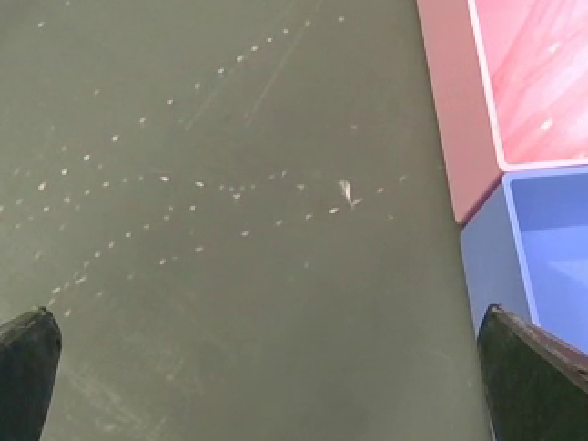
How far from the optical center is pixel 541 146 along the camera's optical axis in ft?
1.06

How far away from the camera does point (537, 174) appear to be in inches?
9.69

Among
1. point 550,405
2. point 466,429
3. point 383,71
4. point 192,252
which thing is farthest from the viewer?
point 383,71

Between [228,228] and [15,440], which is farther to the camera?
[228,228]

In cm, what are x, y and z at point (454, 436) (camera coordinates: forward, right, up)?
(28.9, 6.5, -8.8)

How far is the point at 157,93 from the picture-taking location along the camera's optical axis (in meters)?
0.33

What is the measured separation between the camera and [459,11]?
0.901 feet

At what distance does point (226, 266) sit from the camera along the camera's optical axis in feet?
1.01

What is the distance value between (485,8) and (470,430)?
0.645 feet

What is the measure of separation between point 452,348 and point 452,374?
1.1 centimetres

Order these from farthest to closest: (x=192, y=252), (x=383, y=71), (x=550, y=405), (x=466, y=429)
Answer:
(x=383, y=71)
(x=192, y=252)
(x=466, y=429)
(x=550, y=405)

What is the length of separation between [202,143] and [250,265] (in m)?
0.06

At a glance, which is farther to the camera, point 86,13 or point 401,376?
point 86,13

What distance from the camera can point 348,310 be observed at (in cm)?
30.3

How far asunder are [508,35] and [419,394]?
0.569ft

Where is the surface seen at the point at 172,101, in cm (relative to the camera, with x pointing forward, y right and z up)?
(33.1, -5.6, 5.5)

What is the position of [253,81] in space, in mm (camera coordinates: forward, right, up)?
(335, -19, 65)

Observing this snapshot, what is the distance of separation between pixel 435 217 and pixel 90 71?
17.4cm

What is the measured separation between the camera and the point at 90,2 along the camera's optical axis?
34.6 cm

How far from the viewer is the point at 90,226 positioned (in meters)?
0.31

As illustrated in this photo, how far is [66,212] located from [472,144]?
176mm

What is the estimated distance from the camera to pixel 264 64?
1.106 ft
